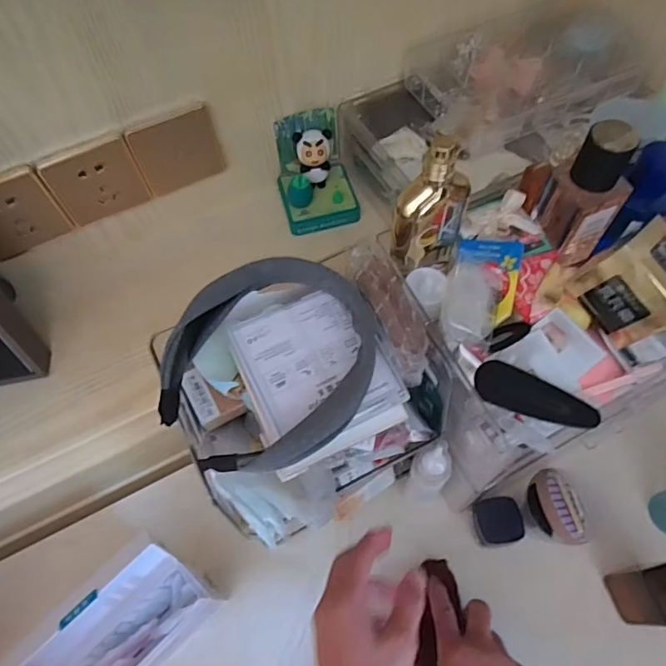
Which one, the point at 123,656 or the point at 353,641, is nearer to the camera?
the point at 353,641

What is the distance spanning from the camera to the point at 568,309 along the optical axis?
40.1 cm

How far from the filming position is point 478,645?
1.424 ft

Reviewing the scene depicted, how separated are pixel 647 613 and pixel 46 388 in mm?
595

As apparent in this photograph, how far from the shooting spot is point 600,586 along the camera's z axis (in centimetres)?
50.3

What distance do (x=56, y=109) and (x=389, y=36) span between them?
1.144 feet

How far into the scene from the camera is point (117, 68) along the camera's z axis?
443mm

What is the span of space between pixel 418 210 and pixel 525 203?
120mm

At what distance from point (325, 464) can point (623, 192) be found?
30.1 cm

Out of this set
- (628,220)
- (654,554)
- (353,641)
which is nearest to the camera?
(353,641)

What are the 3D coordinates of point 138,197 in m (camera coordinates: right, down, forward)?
(-0.207, -0.144, 0.545)

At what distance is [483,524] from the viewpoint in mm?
515

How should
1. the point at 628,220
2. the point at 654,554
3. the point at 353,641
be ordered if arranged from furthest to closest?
1. the point at 654,554
2. the point at 628,220
3. the point at 353,641

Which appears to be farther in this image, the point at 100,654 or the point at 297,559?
the point at 297,559

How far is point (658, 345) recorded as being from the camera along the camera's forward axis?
39.8 cm

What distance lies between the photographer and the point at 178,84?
48.0cm

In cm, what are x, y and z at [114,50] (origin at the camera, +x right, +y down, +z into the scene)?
(-18.4, -23.9, 43.1)

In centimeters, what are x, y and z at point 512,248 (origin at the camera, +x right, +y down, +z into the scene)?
(14.3, -6.7, 40.6)

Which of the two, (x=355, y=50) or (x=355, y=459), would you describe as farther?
(x=355, y=50)

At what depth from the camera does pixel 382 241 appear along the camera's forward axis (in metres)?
0.412

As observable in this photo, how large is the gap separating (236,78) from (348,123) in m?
0.140

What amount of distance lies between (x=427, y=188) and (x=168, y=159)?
30.4 cm

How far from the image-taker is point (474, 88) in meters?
0.549
